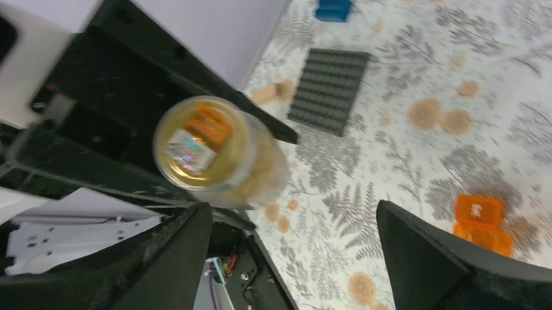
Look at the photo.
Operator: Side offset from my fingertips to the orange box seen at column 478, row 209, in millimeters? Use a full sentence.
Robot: Measured sideways from the fingers, the position of the orange box seen at column 478, row 209 is 182 millimetres to the right.
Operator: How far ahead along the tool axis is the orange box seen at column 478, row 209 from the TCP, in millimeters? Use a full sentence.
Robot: The approach depth from the fingertips to the orange box seen at column 478, row 209 is about 90 millimetres.
